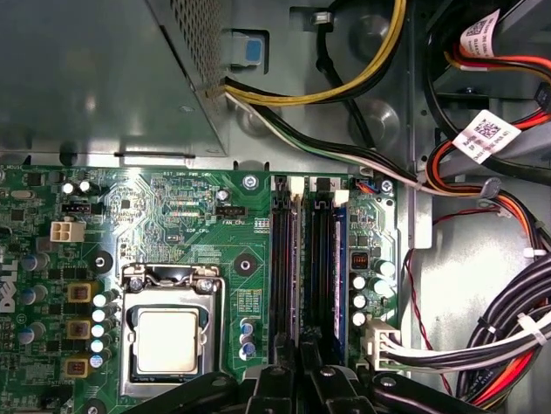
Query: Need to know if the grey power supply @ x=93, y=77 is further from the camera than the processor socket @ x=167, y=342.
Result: Nope.
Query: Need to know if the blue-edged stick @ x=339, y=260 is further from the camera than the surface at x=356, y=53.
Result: Nope.
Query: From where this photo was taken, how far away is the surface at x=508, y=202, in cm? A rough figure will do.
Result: 16 cm.
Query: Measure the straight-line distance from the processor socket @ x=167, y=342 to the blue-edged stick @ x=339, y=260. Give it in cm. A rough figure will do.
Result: 9 cm.
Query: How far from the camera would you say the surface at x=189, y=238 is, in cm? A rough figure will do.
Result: 18 cm.
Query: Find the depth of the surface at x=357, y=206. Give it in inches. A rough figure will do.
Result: 7 in.
